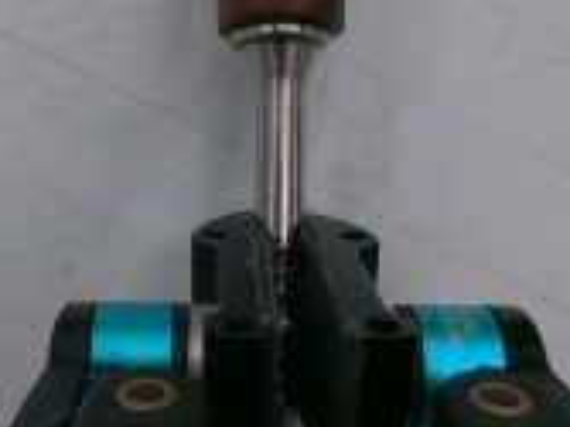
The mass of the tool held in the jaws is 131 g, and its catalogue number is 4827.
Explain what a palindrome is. A palindrome is a word or phrase that reads the same forwards and backwards, such as "level".
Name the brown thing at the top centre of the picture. The handle of a tool
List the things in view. A tool with a brown handle and a metal shaft, black gripper jaws with bright blue parts, and a grey surface.
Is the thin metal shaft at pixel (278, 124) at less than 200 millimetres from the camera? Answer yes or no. Yes
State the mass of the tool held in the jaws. The tool's mass is 131 g.
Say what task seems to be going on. Gripping a tool by its metal shaft
